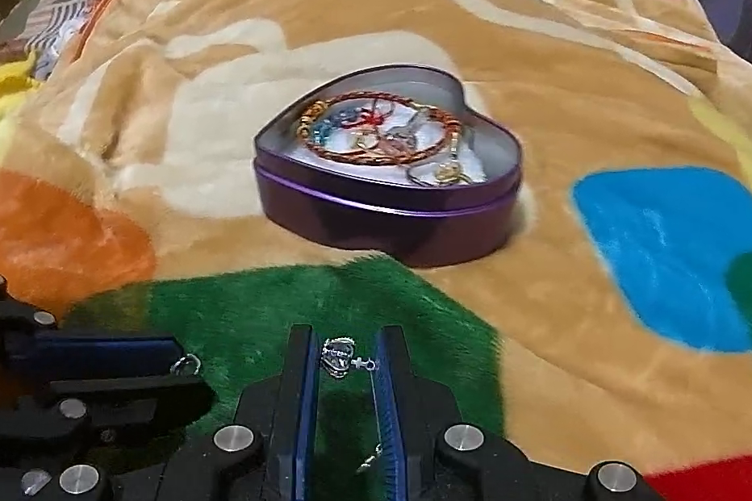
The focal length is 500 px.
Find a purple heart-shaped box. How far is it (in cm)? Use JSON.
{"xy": [427, 227], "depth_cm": 16.8}
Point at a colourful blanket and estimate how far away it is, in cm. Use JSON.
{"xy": [669, 314], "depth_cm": 14.6}
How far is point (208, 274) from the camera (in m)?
0.19
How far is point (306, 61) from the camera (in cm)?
28.8
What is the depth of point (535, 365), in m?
0.14
